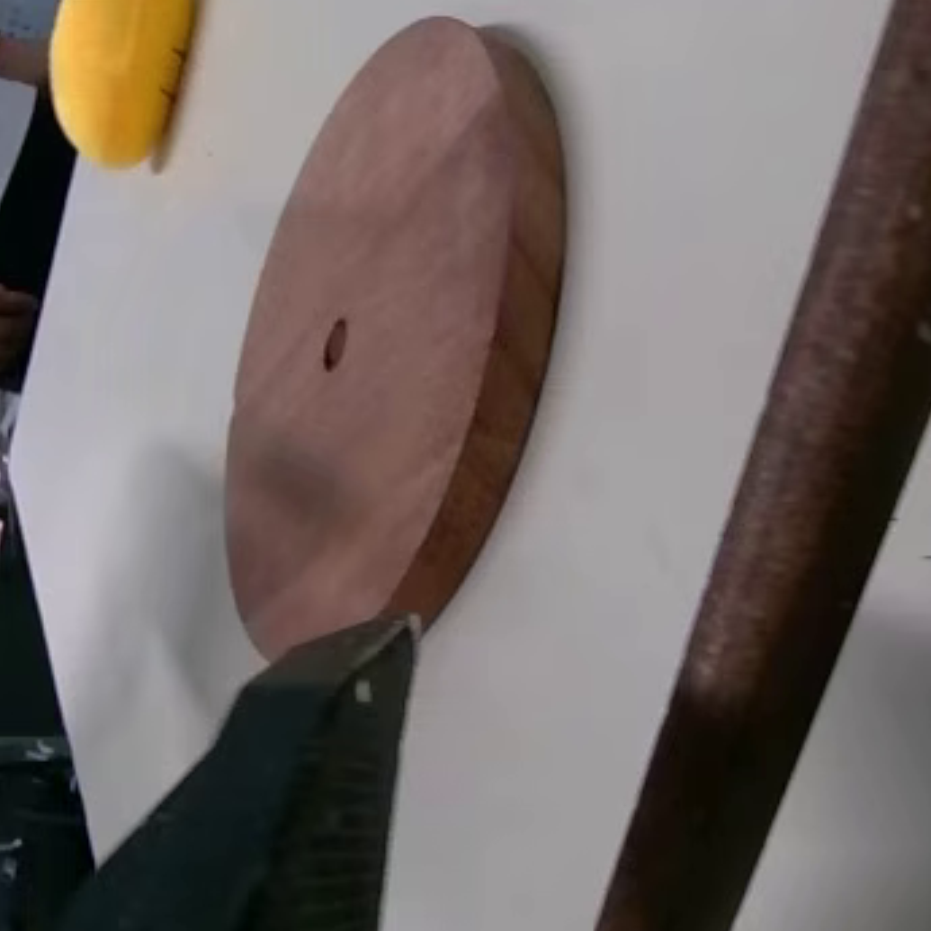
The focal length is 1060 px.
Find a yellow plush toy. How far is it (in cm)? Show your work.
Position in the image: (117, 52)
Edges: (57, 24), (184, 52)
Apparent span = sqrt((184 - 57)**2 + (52 - 24)**2) = 130 px
Actual span ~ 5.2 cm
Distance from the camera = focal length * actual span / apparent span = 1060 * 5.2 / 130 = 42.4 cm
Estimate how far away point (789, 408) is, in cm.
7.7
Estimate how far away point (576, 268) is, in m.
0.181
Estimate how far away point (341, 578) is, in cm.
21.6
